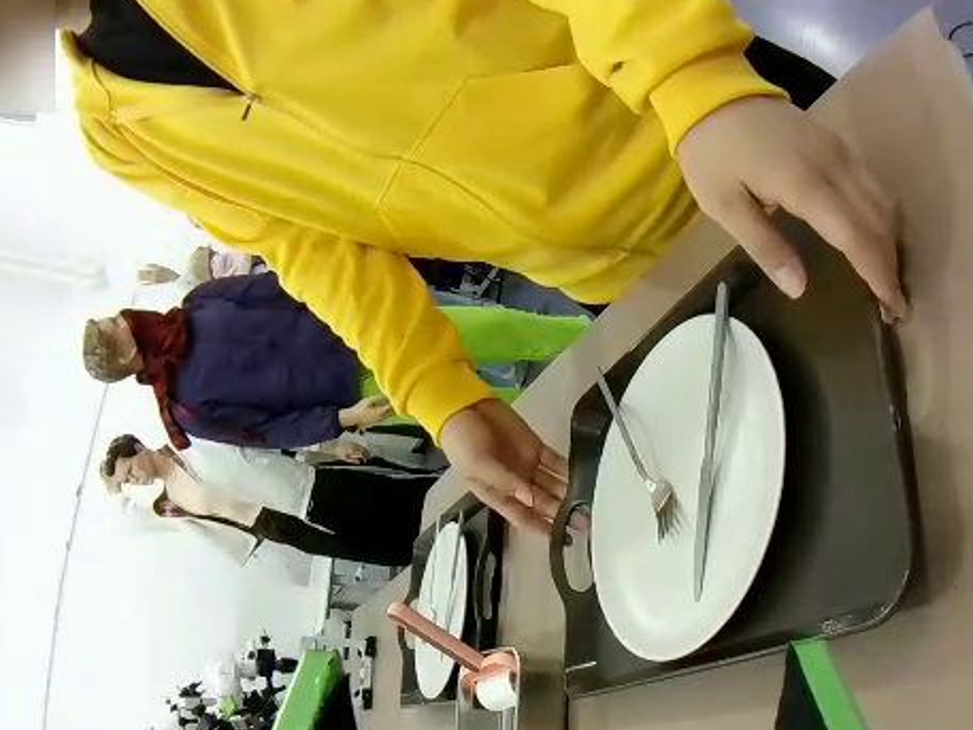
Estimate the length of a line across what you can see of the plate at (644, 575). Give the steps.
Actual size ≈ 25.5 cm
Edges: (662, 659), (714, 321)
Apparent size = √((714 - 662)² + (659 - 321)²) = 342 px
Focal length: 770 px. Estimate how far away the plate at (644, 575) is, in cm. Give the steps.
Distance = focal length × actual size / apparent size = 770 × 25.5 / 342 = 57.4 cm
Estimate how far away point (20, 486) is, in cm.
400.9
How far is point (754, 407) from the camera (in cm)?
52.0
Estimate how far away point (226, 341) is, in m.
2.013
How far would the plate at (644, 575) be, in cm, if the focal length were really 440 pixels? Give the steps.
Distance = focal length × actual size / apparent size = 440 × 25.5 / 342 = 32.8 cm
